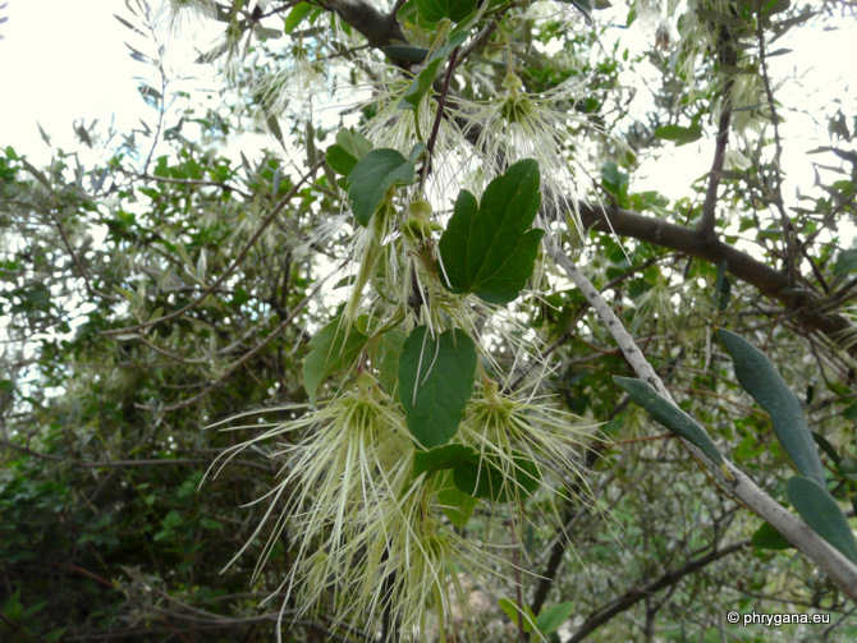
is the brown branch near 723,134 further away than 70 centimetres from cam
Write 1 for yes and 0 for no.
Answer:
0
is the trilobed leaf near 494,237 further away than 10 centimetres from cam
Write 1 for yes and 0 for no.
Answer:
1
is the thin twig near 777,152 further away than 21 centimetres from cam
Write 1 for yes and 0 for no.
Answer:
1
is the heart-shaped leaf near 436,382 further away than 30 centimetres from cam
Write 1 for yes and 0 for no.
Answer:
0
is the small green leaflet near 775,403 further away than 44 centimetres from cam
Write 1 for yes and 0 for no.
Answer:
0
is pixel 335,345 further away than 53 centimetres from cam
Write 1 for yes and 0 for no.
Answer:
0
